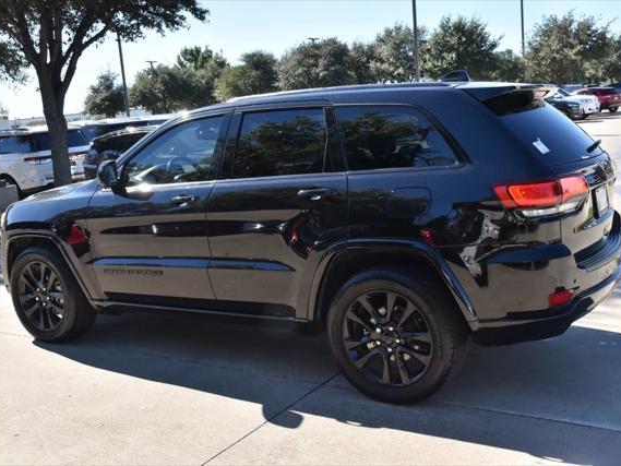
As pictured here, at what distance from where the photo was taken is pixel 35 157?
15.8 meters

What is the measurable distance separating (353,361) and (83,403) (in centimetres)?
177

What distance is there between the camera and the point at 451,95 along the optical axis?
12.5ft

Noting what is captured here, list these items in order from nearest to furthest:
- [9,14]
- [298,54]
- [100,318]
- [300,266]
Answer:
1. [300,266]
2. [100,318]
3. [9,14]
4. [298,54]

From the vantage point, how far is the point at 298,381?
174 inches

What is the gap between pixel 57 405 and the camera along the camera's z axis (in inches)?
167

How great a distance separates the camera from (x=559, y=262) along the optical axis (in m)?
3.50

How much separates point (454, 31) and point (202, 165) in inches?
1536

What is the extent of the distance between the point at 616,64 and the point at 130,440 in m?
86.8

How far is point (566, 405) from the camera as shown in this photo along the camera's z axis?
386 centimetres

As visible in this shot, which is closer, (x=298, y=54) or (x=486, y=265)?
(x=486, y=265)

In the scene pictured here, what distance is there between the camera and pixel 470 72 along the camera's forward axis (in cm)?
4075

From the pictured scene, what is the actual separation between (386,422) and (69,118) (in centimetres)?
6949

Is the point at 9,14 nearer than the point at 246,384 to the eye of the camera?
No

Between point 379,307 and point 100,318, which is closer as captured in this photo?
point 379,307

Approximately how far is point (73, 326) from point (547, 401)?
3589mm

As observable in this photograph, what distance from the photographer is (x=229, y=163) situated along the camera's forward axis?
445cm

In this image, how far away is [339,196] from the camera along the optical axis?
3.94 meters

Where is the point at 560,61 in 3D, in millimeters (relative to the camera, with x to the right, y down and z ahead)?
(16746, -11482, 44560)

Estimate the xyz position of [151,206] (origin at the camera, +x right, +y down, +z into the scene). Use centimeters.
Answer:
(-113, -19, 468)

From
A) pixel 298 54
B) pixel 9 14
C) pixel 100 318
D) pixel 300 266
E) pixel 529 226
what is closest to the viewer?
pixel 529 226

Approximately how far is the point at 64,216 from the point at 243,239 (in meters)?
1.68

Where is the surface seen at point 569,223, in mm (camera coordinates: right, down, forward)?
(1388, -53, 3569)
